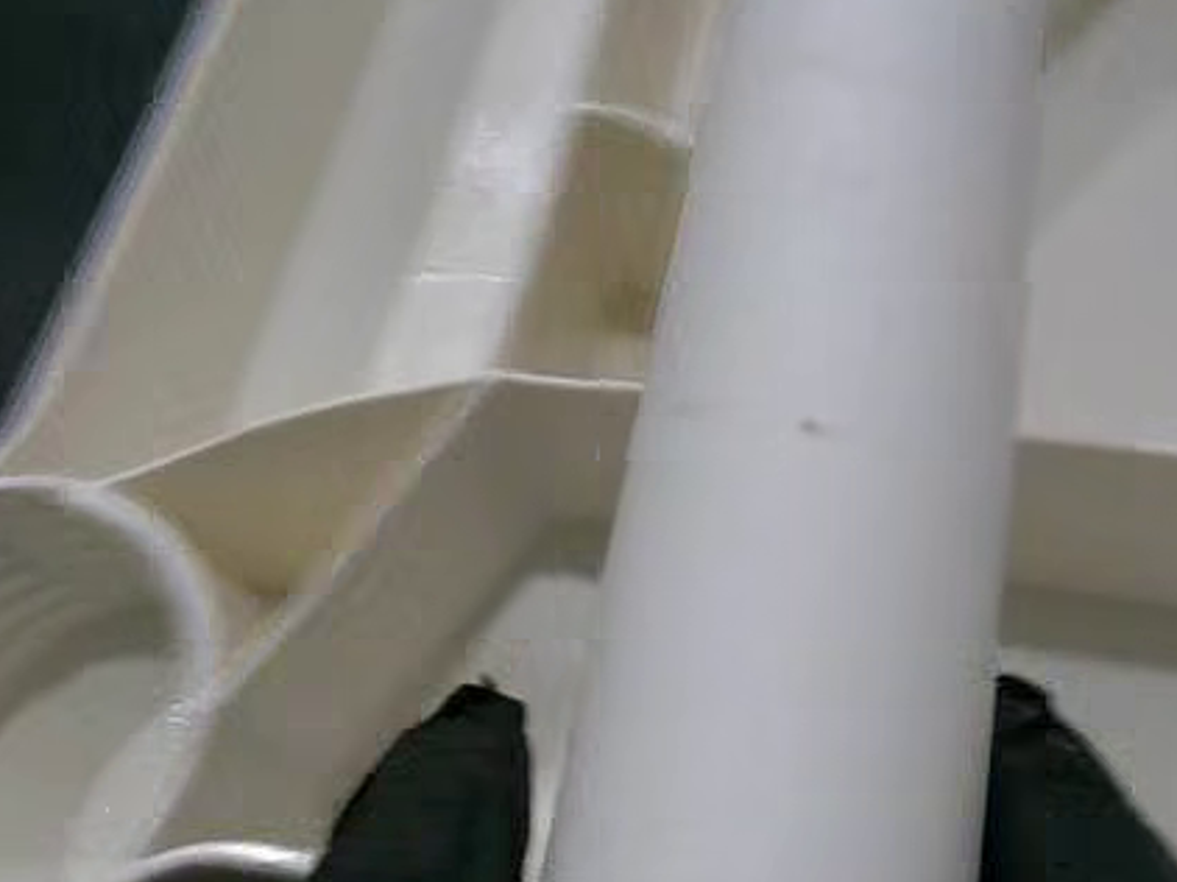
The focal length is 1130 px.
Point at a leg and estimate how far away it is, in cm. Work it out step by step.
Pixel: (824, 484)
Edge pixels: (604, 580), (996, 615)
Apparent size = √((996 − 604)² + (615 − 580)²) = 394 px
Real size ≈ 2.8 cm
Depth = focal length × real size ÷ apparent size = 1130 × 2.8 ÷ 394 = 8.0 cm
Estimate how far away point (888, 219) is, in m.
0.09
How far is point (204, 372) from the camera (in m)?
0.16
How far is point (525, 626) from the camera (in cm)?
13.0
